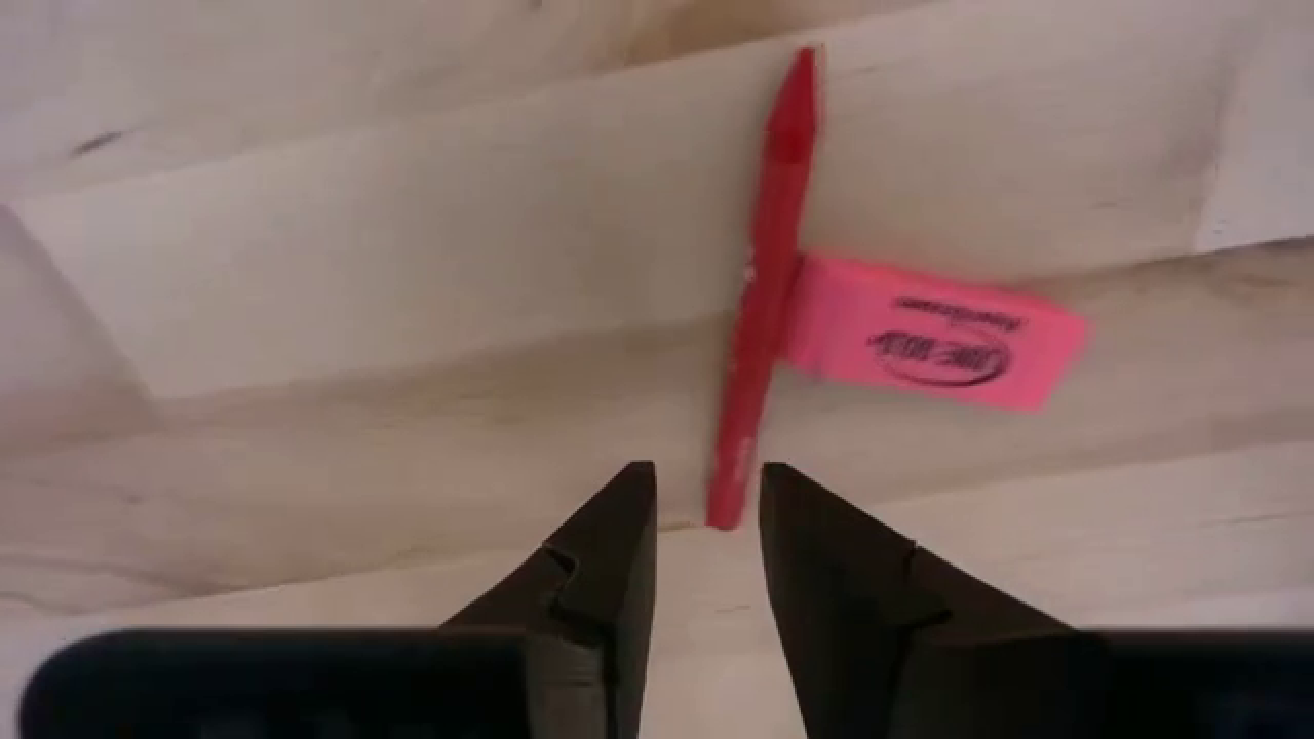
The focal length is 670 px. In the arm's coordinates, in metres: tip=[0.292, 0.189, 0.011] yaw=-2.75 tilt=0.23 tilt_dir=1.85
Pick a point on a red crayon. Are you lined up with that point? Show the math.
Red crayon: pixel (758, 308)
Where the gripper would land: (710, 419)
Offset right in the picture ~ 0.007 m
Offset up in the picture ~ 0.024 m
Picture right, in the arm's axes = (cos(yaw), sin(yaw)) = (cos(-2.75), sin(-2.75)) = (-0.924, -0.382)
Picture up, in the arm's axes = (-sin(yaw), cos(yaw)) = (0.382, -0.924)
Move = offset right * picture right + offset up * picture up = 0.007 * (-0.924, -0.382) + 0.024 * (0.382, -0.924) = (0.003, -0.025) m
New position = tip + move = (0.292, 0.189) + (0.003, -0.025) = (0.295, 0.164) m
Length of the move = sqrt(0.003**2 + (-0.025)**2) = 0.025 m
Lined up (within 0.02 m)? 0.025 >= 0.02, so no
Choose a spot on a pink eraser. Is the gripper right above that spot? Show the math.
Pink eraser: pixel (935, 341)
Where the gripper would land: (710, 419)
Offset right in the picture ~ 0.037 m
Offset up in the picture ~ 0.019 m
Picture right, in the arm's axes = (cos(yaw), sin(yaw)) = (cos(-2.75), sin(-2.75)) = (-0.924, -0.382)
Picture up, in the arm's axes = (-sin(yaw), cos(yaw)) = (0.382, -0.924)
Move = offset right * picture right + offset up * picture up = 0.037 * (-0.924, -0.382) + 0.019 * (0.382, -0.924) = (-0.027, -0.032) m
New position = tip + move = (0.292, 0.189) + (-0.027, -0.032) = (0.265, 0.157) m
Length of the move = sqrt((-0.027)**2 + (-0.032)**2) = 0.042 m
Lined up (within 0.02 m)? 0.042 >= 0.02, so no
